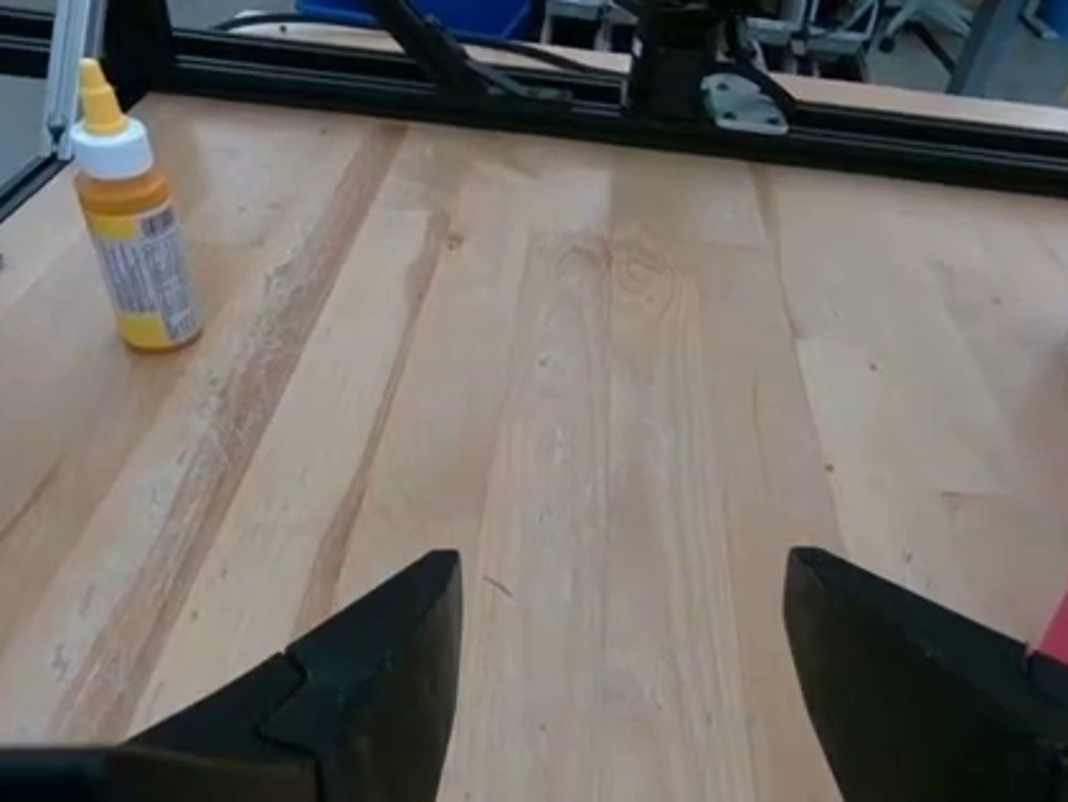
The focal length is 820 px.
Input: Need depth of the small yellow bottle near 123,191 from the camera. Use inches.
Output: 12.4 in
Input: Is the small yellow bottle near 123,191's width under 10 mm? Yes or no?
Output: No
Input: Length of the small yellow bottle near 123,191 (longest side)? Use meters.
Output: 0.117 m
